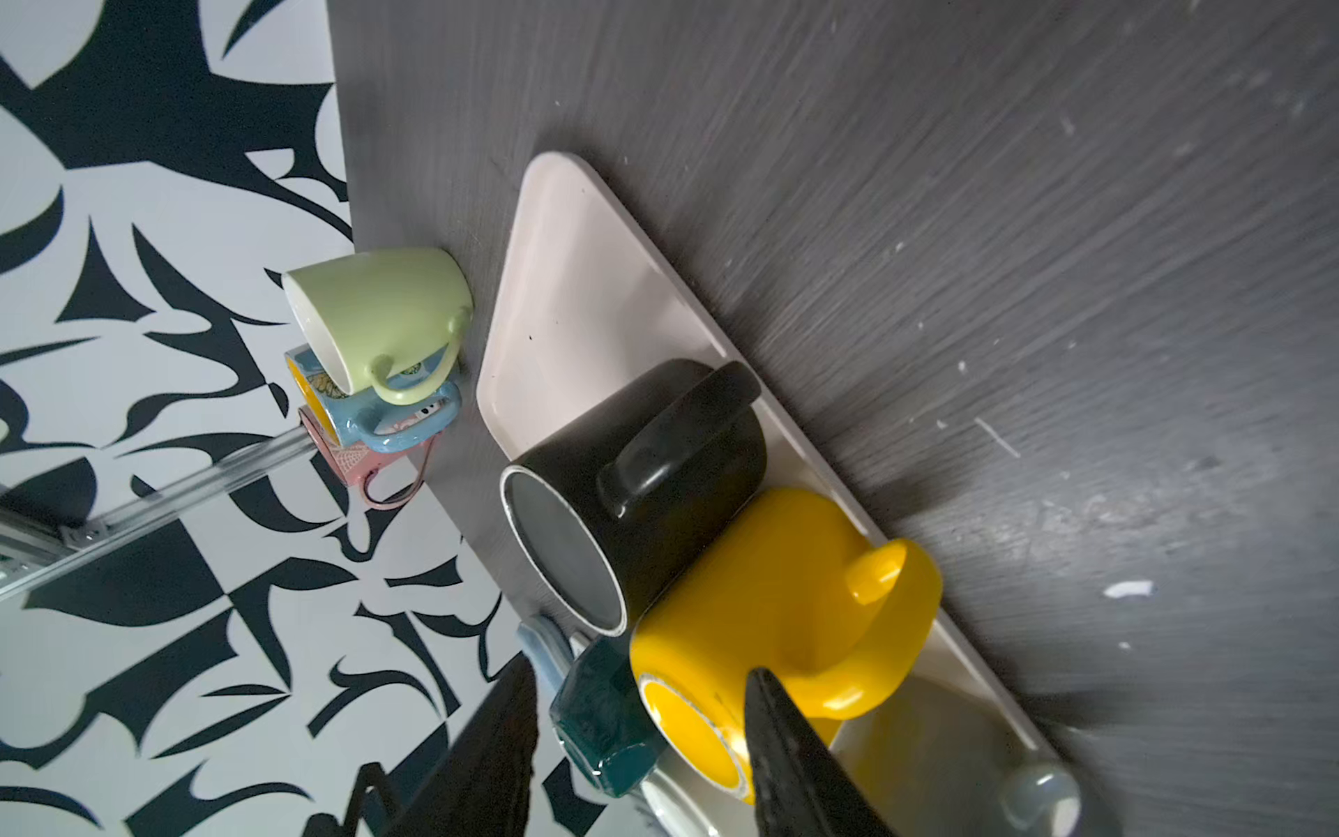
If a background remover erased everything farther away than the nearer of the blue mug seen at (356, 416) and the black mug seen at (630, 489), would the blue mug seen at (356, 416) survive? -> No.
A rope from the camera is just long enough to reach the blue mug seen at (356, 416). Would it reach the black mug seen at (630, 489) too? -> Yes.
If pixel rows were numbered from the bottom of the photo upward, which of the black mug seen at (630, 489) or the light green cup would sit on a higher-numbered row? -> The light green cup.
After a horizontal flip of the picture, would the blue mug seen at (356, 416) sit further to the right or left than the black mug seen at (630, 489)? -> Right.
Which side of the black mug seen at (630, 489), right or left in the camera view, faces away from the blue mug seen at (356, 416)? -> Right.
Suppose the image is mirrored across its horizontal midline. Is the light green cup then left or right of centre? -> Left.
